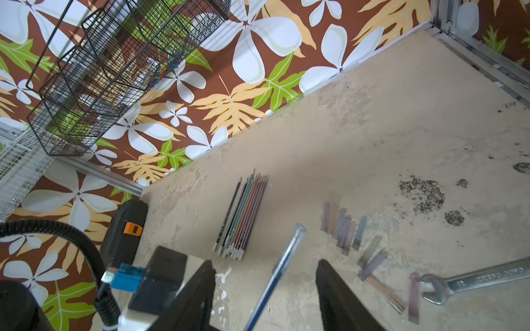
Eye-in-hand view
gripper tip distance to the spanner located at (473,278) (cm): 27
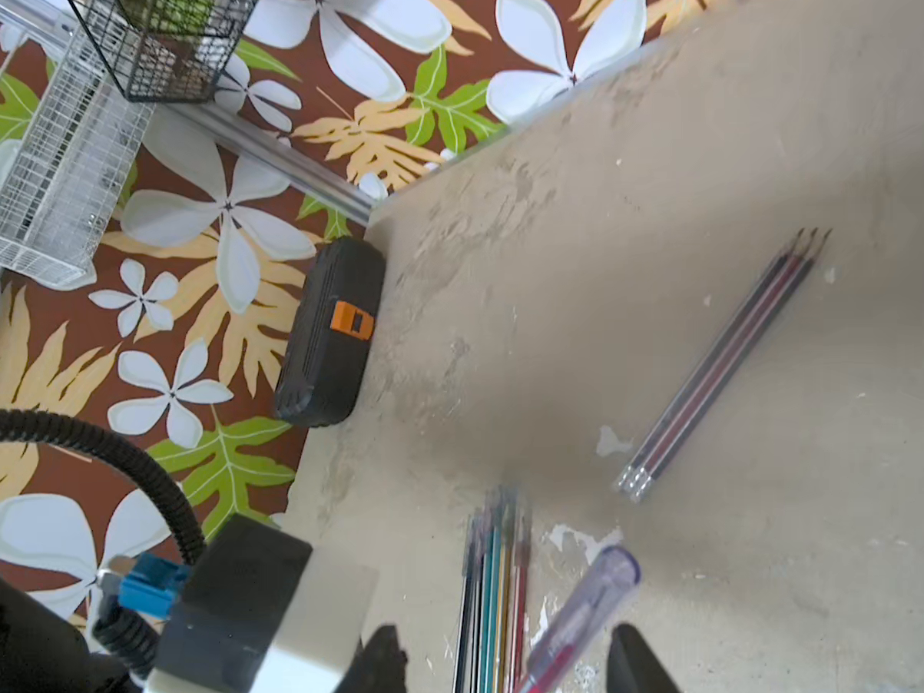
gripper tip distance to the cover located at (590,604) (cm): 3
